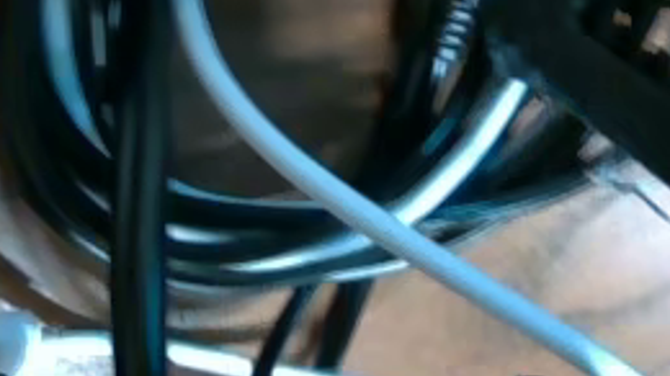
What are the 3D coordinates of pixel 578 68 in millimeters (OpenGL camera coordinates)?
(33, 16, -116)

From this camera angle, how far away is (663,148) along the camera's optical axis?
110 millimetres

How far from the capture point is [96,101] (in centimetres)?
9.9

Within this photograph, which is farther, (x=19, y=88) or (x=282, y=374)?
(x=282, y=374)

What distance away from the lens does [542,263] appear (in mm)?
175

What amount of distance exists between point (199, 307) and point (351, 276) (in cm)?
2.4

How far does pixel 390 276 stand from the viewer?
151 mm

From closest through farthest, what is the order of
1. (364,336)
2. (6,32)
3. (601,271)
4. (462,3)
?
(6,32)
(462,3)
(364,336)
(601,271)

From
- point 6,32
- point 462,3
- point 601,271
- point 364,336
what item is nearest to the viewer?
point 6,32

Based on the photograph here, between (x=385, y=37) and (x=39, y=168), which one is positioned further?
(x=385, y=37)

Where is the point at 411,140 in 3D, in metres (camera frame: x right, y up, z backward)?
(0.011, 0.007, -0.130)

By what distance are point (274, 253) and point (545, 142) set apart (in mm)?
46

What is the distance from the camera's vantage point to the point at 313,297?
14.0 cm

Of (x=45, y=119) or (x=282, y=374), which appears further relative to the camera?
(x=282, y=374)

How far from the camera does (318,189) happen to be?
10.9 cm

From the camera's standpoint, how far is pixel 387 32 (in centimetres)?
13.4

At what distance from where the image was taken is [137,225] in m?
0.094

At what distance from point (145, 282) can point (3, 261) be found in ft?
0.083

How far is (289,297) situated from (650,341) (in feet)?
0.363

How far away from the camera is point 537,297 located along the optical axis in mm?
177

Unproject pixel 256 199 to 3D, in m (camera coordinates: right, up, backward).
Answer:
(-0.011, -0.002, -0.119)

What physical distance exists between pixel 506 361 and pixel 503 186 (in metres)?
0.059

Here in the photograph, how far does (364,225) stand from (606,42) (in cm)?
4.2
